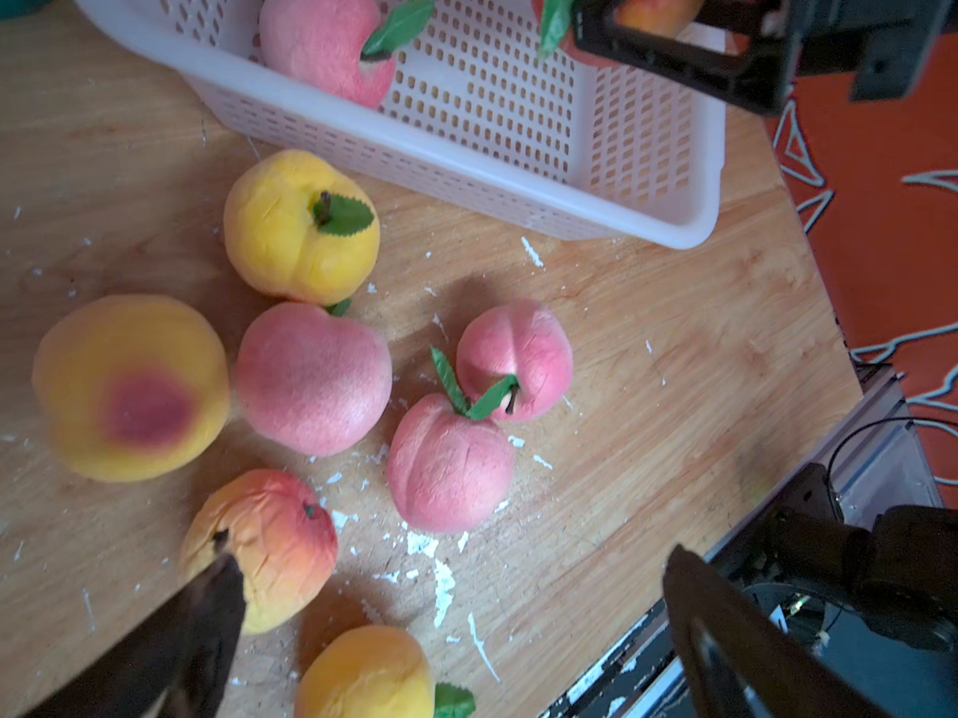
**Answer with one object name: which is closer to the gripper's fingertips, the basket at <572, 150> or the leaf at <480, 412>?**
The leaf

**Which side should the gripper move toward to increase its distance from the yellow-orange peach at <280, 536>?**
Right

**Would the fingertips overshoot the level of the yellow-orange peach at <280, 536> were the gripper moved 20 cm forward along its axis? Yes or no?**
Yes

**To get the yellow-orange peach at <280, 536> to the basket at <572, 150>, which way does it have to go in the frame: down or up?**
Up

